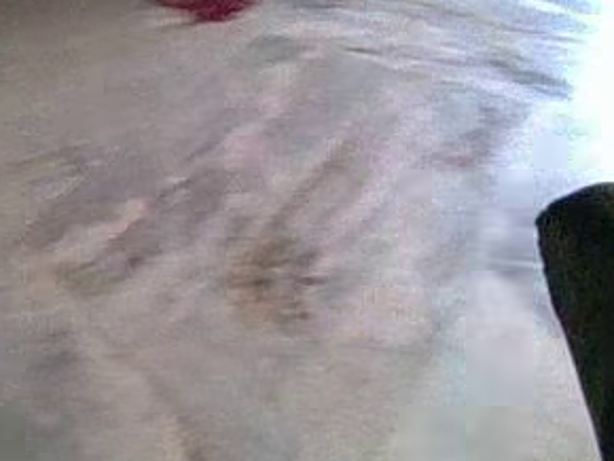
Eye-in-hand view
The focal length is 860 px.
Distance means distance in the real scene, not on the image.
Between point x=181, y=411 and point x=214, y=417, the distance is 4.2 centimeters.
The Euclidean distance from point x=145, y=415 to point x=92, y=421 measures 6.3 centimeters.
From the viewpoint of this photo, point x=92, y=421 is 103.1 centimeters away.
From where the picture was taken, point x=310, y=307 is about 120.2 centimeters away.
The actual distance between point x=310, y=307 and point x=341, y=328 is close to 5.3 centimeters.
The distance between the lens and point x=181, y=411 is 105.3 centimeters.
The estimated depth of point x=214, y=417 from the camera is 105.0 centimeters.
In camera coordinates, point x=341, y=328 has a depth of 118.1 centimeters.
